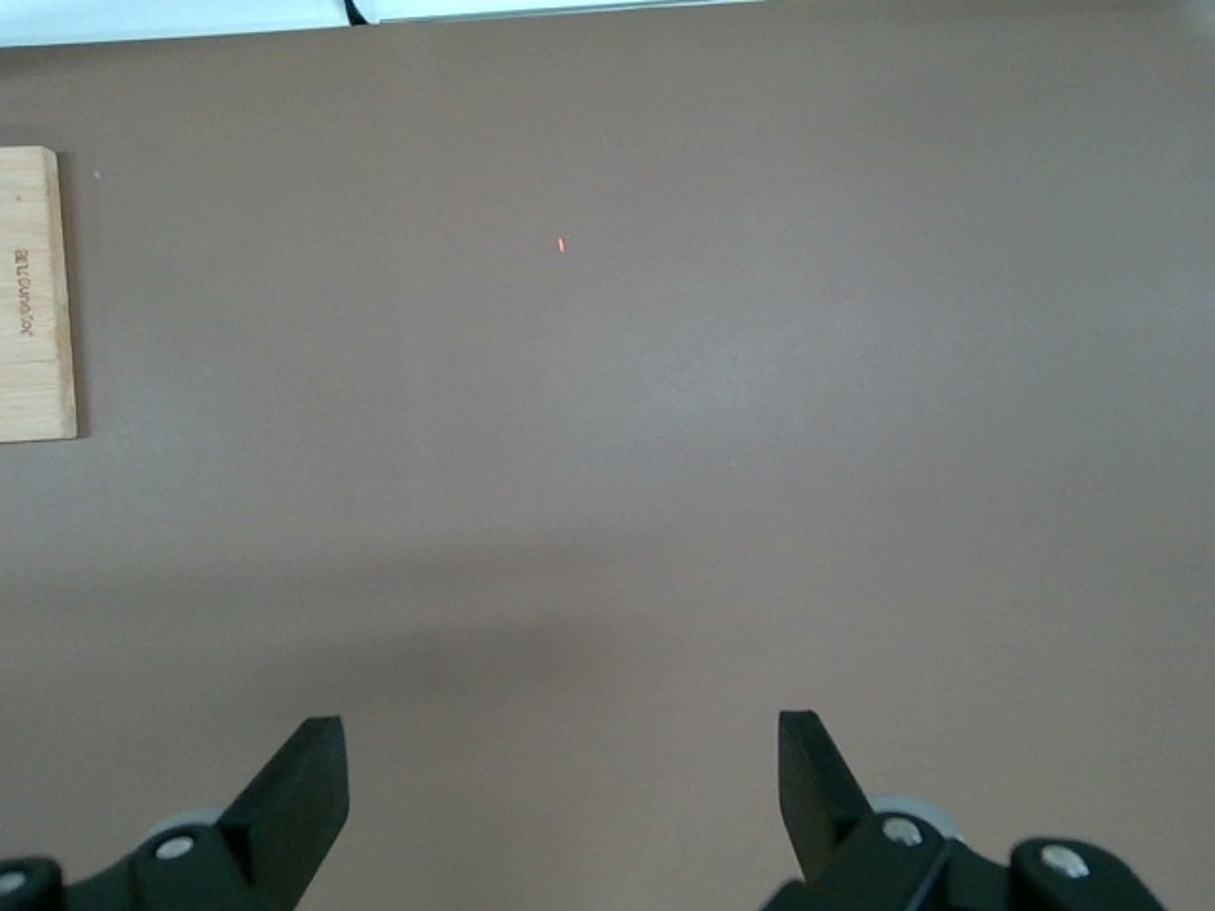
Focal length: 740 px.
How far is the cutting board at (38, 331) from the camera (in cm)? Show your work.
Physical span ≈ 23.5 cm
Edge pixels: (38, 148), (38, 439)
Span in pixels = 439 - 148 = 291 px
Distance from the camera = focal length × physical span / span in pixels = 740 × 23.5 / 291 = 59.8 cm
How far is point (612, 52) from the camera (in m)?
0.606
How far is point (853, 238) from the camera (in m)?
0.608
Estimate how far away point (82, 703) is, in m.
0.608
